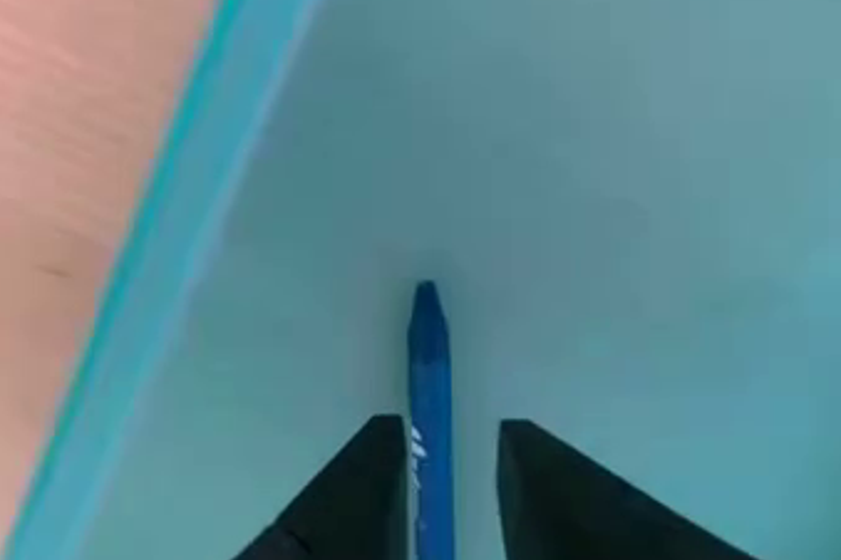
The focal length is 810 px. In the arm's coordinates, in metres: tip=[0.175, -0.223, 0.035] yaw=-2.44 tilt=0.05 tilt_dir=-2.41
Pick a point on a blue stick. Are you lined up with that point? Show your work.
Blue stick: at (430, 330)
Where the gripper would land: (415, 330)
Offset right in the image ≈ 0.003 m
Offset up in the image ≈ 0.000 m
Image right, in the arm's axes = (cos(yaw), sin(yaw)) = (cos(-2.44), sin(-2.44)) = (-0.764, -0.645)
Image up, in the arm's axes = (-sin(yaw), cos(yaw)) = (0.645, -0.764)
Move = offset right * image right + offset up * image up = 0.003 * (-0.764, -0.645) + 0.000 * (0.645, -0.764) = (-0.002, -0.002) m
New position = tip + move = (0.175, -0.223) + (-0.002, -0.002) = (0.173, -0.225) m
Length of the move = sqrt((-0.002)^2 + (-0.002)^2) = 0.003 m
Lined up (within 0.02 m)? 0.003 < 0.02, so yes
